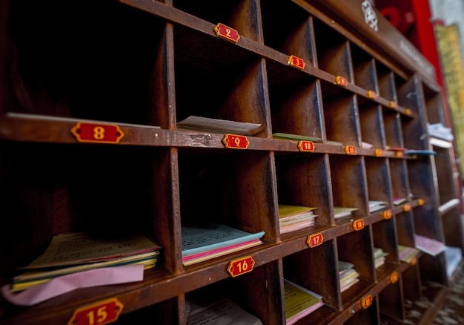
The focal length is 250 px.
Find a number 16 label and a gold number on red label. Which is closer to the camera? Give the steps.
Number 16 label: pixel (241, 266), depth: about 28.6 cm
Gold number on red label: pixel (97, 133), depth: about 22.4 cm
Comparison: 22.4 < 28.6
Answer: gold number on red label
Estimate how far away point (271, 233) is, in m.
0.329
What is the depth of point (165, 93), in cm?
26.6
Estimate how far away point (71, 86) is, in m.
0.376
